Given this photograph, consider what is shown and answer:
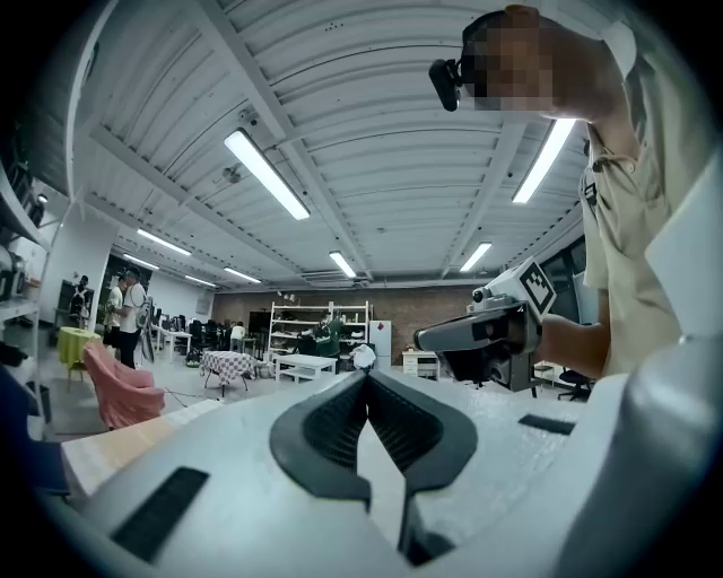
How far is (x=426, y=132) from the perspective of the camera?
1.186m

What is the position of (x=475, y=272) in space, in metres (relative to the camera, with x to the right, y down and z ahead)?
(3.063, -0.390, 4.139)

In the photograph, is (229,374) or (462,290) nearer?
(229,374)

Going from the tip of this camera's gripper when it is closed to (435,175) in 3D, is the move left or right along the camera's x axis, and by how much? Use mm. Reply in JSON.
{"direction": "right", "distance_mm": 827}

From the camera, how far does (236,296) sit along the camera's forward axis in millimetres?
4986

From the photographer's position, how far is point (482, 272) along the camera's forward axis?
3981mm

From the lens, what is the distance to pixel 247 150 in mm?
1006

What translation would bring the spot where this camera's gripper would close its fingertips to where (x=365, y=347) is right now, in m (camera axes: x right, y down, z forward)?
(0.069, 1.332, 3.681)

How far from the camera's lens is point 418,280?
440.7 cm

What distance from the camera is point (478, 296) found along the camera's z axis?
0.719ft

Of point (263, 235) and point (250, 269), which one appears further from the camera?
point (250, 269)

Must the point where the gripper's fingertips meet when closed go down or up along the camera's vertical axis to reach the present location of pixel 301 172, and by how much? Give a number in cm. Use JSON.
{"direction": "up", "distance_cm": 119.3}

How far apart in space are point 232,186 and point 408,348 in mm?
4788

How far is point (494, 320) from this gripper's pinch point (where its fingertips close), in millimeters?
149

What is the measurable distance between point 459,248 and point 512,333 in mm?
3313

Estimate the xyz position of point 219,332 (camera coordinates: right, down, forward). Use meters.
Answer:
(-4.697, 1.508, 4.584)

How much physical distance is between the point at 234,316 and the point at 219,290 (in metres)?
1.140

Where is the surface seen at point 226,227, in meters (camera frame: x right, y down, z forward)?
(-2.303, -1.014, 2.370)

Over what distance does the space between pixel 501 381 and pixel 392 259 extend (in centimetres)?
381.3

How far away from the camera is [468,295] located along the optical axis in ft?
13.788

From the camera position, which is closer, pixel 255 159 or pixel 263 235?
pixel 255 159

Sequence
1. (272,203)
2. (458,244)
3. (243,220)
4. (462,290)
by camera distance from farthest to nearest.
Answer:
(462,290)
(458,244)
(243,220)
(272,203)

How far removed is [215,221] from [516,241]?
5.506 meters

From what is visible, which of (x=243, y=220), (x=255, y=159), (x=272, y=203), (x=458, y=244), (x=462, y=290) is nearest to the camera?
(x=255, y=159)

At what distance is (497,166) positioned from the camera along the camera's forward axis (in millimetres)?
1234

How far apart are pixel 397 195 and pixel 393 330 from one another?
130.80 inches

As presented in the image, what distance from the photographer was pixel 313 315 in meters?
4.700
